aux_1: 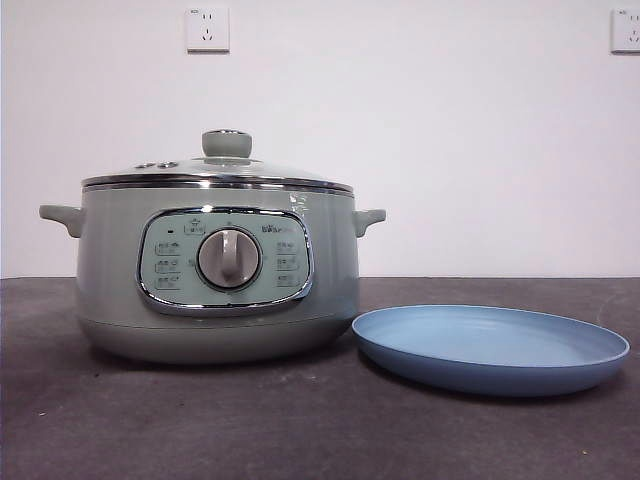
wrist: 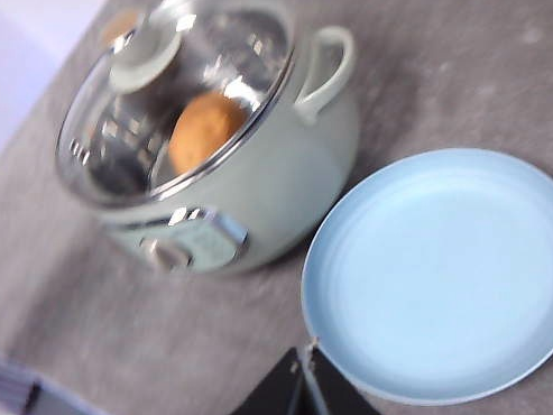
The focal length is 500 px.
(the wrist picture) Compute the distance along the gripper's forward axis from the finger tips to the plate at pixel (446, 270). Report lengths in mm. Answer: Approx. 231 mm.
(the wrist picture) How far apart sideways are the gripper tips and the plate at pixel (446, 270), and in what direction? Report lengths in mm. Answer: About 106 mm to the right, I think.
